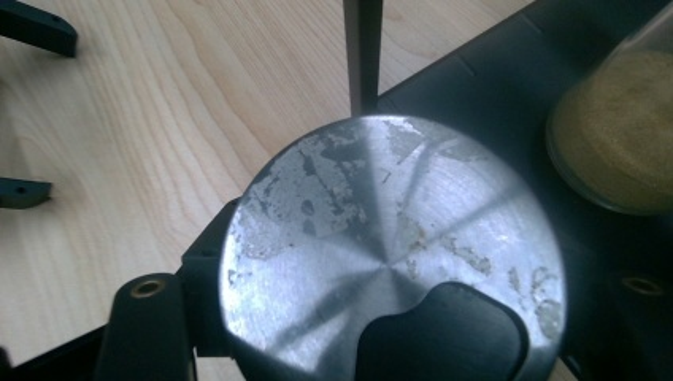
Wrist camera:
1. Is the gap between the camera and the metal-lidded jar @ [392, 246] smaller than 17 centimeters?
yes
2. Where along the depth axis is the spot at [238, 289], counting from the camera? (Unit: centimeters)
It's about 6.7 centimeters away.
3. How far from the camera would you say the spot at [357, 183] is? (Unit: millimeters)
About 73 millimeters.
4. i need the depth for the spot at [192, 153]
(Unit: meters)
Depth: 0.235 meters.
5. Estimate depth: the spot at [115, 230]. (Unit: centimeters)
Depth: 22.2 centimeters.
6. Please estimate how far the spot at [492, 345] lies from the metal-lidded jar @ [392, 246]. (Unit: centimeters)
Around 2.5 centimeters, point to point.
